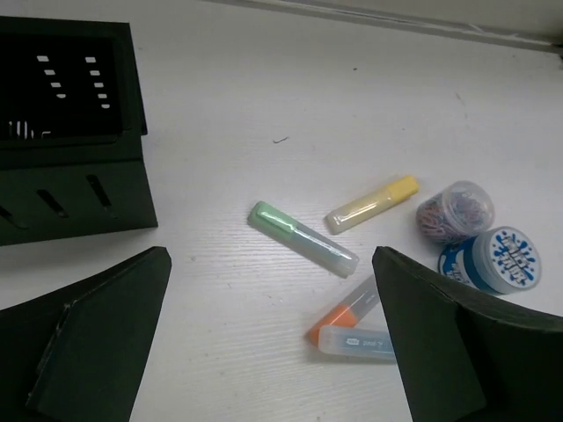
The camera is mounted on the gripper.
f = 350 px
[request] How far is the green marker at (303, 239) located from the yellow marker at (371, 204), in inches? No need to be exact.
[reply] 4 inches
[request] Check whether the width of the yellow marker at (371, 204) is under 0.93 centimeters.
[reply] No
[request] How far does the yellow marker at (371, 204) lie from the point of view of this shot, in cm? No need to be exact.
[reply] 37 centimeters
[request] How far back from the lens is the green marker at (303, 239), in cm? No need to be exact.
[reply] 34 centimeters
